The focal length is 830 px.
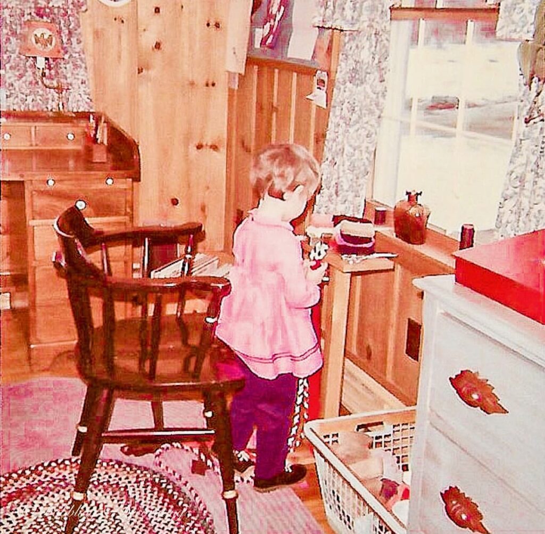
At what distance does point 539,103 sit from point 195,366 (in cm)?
116

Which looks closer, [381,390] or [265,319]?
[265,319]

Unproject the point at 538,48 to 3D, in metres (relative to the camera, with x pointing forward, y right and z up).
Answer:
(2.04, 0.66, 0.54)

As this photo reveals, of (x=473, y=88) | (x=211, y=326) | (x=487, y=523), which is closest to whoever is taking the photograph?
(x=487, y=523)

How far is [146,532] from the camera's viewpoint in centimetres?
246

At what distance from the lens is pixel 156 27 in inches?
160

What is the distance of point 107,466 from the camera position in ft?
9.16

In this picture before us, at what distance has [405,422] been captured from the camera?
262cm

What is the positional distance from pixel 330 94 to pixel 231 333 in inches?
44.1

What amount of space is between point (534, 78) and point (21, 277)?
2.53 meters

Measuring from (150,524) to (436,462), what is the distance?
3.39 feet

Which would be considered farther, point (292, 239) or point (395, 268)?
point (395, 268)

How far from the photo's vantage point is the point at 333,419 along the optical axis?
2.56m

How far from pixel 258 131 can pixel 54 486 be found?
6.59ft

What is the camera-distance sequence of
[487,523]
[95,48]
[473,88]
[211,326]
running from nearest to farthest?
[487,523] < [211,326] < [473,88] < [95,48]

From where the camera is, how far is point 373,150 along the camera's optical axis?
3.00m

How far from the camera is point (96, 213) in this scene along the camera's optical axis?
11.4ft

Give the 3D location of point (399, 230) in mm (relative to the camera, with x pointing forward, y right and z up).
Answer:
(2793, 429, 123)

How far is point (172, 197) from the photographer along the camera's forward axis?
14.3 feet

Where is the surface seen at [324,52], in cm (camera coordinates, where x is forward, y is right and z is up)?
(321, 20, 83)

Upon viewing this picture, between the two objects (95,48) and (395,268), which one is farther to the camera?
(95,48)

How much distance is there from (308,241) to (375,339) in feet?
2.02

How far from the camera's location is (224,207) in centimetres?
446
